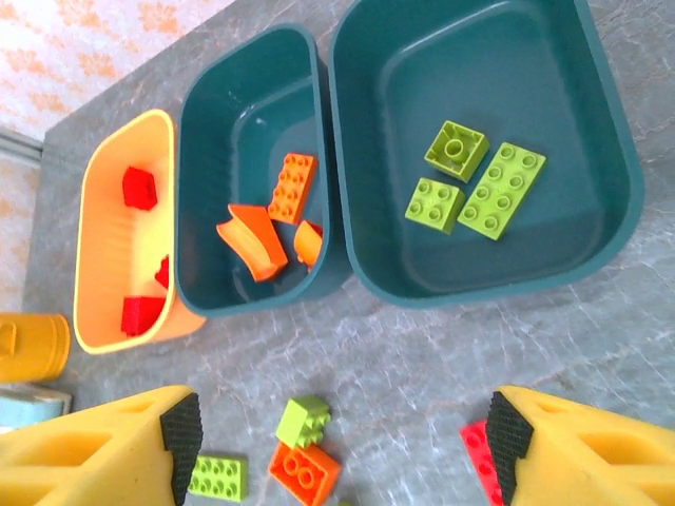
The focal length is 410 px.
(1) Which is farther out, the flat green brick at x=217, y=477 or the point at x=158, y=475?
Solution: flat green brick at x=217, y=477
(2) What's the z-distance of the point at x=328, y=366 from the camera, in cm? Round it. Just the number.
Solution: 34
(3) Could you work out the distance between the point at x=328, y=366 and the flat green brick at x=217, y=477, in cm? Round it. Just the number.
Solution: 15
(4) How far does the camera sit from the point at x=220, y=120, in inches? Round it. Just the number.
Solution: 17
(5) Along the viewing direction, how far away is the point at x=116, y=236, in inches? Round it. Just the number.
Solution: 19
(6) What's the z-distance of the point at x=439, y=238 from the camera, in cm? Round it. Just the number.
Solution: 31
